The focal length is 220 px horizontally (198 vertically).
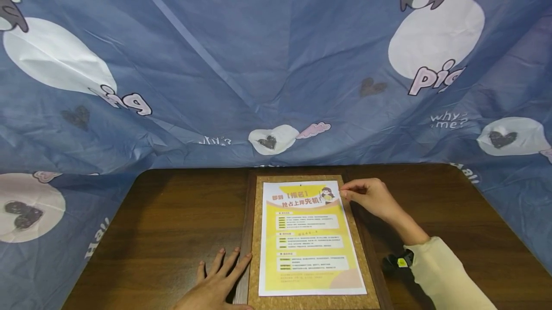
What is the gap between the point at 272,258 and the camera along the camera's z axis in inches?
18.47

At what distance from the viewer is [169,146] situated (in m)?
0.521

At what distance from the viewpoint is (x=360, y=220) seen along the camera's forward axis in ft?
1.765

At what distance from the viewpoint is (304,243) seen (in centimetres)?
49.6

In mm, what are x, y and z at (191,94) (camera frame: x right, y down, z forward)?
(-143, -112, 359)

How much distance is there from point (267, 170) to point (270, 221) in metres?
0.183

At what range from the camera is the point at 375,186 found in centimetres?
42.7

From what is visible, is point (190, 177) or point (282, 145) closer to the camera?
point (282, 145)

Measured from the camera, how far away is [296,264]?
1.518 feet

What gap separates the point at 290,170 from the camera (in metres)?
0.667

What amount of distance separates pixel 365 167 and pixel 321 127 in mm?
255

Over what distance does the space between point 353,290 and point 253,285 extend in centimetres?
19.7

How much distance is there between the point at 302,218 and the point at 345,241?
0.112 m

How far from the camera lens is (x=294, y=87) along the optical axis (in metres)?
0.371

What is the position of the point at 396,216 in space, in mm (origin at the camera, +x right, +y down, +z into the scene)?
(212, 121, 390)

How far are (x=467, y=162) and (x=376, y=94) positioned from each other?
1.395ft

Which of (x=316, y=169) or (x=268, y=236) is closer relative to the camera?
(x=268, y=236)

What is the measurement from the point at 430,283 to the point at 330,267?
178 millimetres

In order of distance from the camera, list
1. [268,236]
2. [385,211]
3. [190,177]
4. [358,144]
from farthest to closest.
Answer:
1. [190,177]
2. [358,144]
3. [268,236]
4. [385,211]

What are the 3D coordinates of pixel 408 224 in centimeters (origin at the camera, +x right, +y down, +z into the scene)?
(22.7, 13.4, 37.8)

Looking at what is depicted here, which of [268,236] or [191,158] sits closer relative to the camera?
[268,236]

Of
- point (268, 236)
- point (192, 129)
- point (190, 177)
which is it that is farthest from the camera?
point (190, 177)

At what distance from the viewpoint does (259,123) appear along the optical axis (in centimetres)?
43.9
